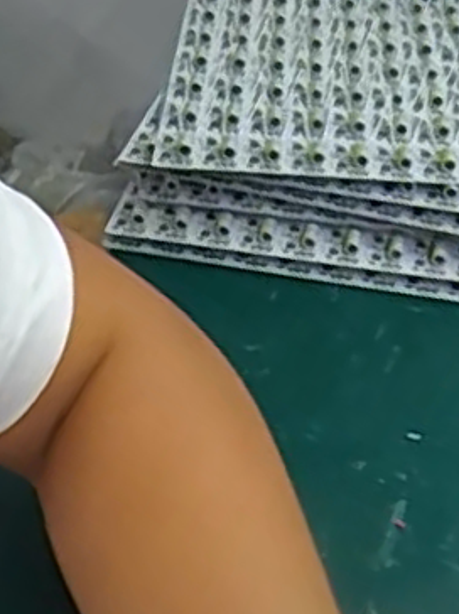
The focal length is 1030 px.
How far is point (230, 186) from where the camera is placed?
21.73 inches

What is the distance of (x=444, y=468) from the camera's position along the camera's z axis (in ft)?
1.41

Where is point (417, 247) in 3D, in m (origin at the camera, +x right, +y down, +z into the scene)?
(0.099, -0.031, 0.537)

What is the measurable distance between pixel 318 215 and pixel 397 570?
0.710 ft

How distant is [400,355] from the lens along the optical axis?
1.613ft

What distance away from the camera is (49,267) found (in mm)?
310

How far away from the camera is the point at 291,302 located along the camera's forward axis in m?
0.52

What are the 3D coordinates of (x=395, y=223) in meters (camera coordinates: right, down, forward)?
(0.087, -0.043, 0.538)

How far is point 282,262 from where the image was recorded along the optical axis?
0.54 meters

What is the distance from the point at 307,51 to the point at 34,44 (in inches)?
45.03

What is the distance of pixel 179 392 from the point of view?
322 millimetres

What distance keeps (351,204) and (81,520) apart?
0.28 meters

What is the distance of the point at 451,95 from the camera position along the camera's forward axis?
1.966 ft

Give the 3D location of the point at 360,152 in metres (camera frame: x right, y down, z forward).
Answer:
(0.068, -0.079, 0.538)

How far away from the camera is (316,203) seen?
0.54 meters

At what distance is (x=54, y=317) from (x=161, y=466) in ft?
0.17
